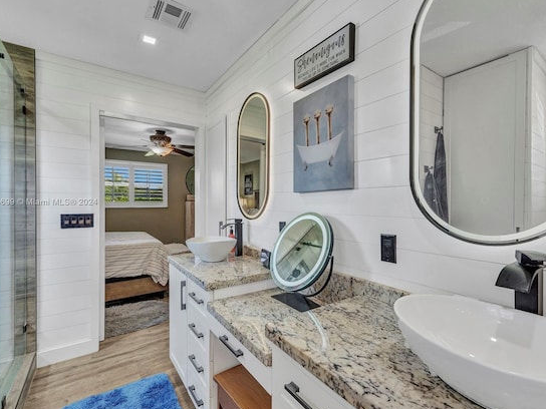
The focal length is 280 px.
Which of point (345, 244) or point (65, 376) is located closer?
point (345, 244)

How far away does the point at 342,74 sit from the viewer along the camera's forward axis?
146cm

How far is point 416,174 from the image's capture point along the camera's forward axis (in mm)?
1104

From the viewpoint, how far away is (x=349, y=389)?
62cm

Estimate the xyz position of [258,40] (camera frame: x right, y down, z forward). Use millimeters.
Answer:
(-106, -1273, 2176)

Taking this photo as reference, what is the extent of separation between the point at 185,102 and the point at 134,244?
214 centimetres

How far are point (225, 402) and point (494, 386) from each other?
4.23ft

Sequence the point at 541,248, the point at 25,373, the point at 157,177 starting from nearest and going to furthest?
1. the point at 541,248
2. the point at 25,373
3. the point at 157,177

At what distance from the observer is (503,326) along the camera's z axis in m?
0.74

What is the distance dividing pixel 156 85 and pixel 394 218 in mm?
2764

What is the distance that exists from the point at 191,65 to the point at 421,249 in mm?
2488

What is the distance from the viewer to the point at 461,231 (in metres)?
0.97

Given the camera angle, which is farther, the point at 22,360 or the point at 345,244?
the point at 22,360

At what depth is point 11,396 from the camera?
194cm

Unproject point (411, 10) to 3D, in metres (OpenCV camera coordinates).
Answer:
(0.58, -0.81, 1.13)

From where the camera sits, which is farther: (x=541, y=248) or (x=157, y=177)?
(x=157, y=177)

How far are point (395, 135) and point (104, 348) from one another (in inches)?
117

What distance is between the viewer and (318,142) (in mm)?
1584

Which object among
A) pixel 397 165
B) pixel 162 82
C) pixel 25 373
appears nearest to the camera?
pixel 397 165

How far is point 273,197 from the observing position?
2.05 metres

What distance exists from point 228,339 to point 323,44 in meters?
1.60

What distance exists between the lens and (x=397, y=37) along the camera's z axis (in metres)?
1.18

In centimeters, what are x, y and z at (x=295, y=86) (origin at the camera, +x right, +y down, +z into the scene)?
(15, -74, 175)
